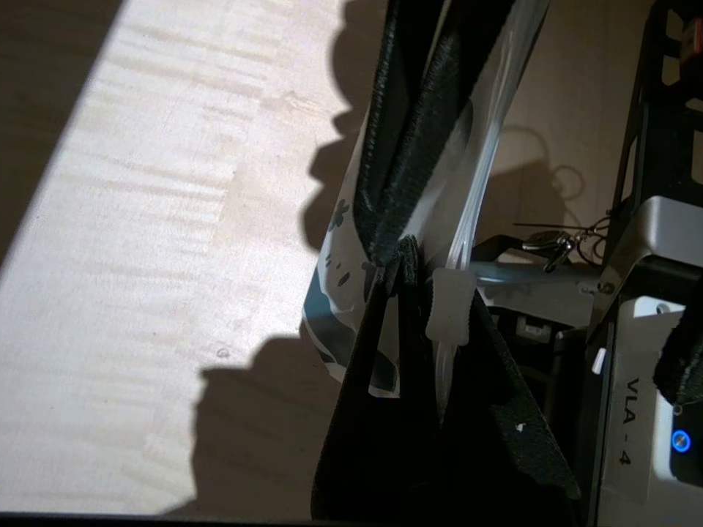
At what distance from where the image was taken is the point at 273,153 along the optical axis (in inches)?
9.25

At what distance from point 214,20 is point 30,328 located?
169 millimetres

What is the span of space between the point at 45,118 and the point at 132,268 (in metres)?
0.08

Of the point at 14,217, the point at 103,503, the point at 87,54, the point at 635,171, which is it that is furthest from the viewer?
the point at 635,171

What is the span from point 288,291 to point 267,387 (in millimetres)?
44

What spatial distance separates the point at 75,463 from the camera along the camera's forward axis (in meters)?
0.19

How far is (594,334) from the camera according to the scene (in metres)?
0.39

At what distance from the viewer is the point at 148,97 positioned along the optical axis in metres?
0.23

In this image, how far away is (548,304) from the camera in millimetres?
796

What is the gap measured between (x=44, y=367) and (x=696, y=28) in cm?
53.2

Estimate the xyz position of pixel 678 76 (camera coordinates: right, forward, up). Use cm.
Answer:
(29.0, 40.6, 16.6)

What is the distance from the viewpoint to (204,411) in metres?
0.20

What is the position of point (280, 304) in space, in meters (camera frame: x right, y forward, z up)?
(-0.032, 0.219, -0.019)

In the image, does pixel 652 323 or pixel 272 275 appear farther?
pixel 652 323

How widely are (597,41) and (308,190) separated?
136.5 cm

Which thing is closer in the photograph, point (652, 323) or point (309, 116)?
point (309, 116)

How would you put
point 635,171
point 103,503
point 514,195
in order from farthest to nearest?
point 514,195, point 635,171, point 103,503

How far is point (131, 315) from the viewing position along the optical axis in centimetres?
20.9

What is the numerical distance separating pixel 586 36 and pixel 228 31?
52.31 inches

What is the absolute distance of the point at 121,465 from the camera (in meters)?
0.20

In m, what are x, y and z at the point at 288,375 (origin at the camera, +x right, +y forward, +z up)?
(-0.027, 0.212, -0.050)

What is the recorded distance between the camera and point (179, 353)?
20.8cm

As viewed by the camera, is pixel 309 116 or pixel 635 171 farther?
pixel 635 171
